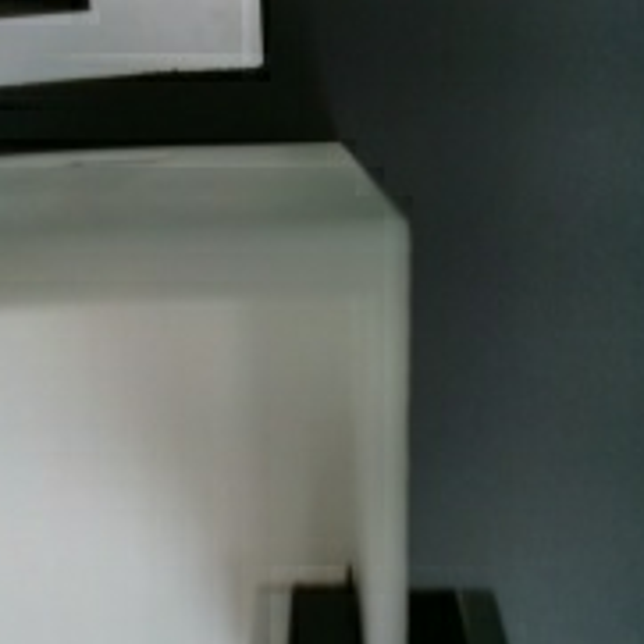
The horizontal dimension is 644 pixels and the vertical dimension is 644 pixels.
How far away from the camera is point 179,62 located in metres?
0.171

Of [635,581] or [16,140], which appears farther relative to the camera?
[635,581]

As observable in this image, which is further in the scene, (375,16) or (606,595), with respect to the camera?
(606,595)

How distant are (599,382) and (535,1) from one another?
7.3 cm

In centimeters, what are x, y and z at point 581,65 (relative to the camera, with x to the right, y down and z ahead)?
(8.1, -4.5, 17.5)

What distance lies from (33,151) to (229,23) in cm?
6.3

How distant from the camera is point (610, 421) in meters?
0.188

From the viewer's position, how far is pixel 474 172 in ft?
0.581

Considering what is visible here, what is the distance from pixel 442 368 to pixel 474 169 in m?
0.037

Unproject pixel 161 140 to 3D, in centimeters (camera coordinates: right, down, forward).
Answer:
(-4.9, -3.1, 17.3)

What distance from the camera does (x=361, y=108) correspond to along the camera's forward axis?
0.174 meters

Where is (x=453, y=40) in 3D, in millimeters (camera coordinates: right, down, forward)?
(40, -49, 173)

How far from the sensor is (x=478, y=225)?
0.179 metres

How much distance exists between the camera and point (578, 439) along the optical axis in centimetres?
18.8

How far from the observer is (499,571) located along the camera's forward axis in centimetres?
19.2

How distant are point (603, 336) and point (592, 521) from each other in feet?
0.119

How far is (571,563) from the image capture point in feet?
0.632

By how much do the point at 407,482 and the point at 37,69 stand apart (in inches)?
5.34

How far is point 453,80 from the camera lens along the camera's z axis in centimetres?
17.4

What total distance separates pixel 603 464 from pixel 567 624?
3.4 centimetres
